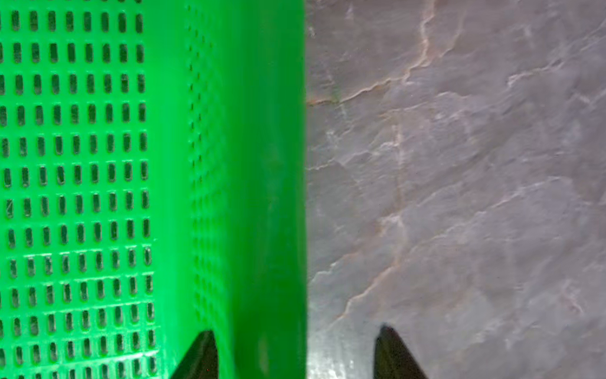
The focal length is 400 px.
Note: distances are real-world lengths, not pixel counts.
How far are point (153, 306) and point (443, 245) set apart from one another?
0.14 m

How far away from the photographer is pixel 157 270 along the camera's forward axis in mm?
167

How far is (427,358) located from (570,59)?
6.70 inches

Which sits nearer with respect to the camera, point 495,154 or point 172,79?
point 172,79

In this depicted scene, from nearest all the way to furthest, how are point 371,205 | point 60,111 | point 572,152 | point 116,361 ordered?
point 60,111, point 116,361, point 371,205, point 572,152

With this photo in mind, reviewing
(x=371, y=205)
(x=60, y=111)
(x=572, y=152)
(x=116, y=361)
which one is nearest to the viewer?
(x=60, y=111)

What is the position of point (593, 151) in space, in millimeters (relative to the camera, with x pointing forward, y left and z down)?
(228, -163, -21)

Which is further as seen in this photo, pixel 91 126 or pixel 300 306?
pixel 91 126

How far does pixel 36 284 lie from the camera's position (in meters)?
0.16

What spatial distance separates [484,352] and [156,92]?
214 mm

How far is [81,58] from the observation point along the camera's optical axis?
0.15 meters

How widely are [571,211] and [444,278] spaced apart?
83 millimetres

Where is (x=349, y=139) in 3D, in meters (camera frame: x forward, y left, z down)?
(0.196, -0.023, -0.024)

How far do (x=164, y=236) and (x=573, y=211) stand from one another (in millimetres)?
219

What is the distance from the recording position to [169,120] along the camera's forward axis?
0.504 ft

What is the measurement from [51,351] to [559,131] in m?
0.26

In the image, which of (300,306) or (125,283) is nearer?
(300,306)

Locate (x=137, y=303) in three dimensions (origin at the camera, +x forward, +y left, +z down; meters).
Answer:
(0.168, 0.068, 0.042)

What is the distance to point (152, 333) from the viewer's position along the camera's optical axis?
0.17 metres

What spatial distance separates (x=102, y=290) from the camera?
0.549 ft

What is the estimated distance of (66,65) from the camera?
0.15m

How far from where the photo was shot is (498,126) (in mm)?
212

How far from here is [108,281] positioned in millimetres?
164
